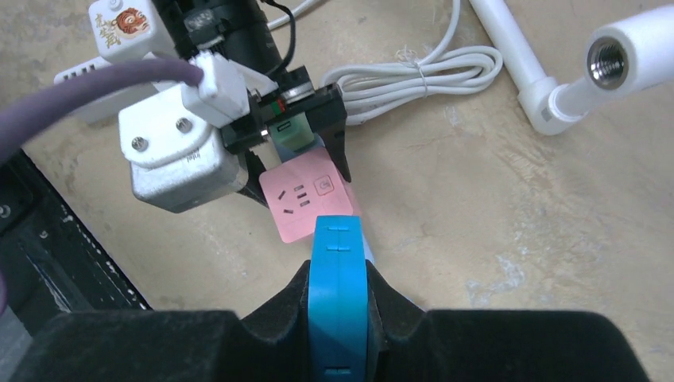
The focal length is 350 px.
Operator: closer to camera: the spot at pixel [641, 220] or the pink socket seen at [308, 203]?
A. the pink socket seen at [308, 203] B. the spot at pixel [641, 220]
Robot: A
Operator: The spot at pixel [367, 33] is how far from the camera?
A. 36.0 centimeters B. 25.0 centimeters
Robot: A
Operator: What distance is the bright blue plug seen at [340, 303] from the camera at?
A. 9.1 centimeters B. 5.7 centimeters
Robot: A
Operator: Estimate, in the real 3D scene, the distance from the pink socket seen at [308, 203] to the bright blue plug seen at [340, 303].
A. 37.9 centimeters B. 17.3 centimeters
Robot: B
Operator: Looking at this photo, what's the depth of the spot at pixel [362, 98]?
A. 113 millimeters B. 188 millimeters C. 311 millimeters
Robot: C
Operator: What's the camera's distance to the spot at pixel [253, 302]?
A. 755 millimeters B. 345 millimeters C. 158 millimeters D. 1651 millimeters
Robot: B
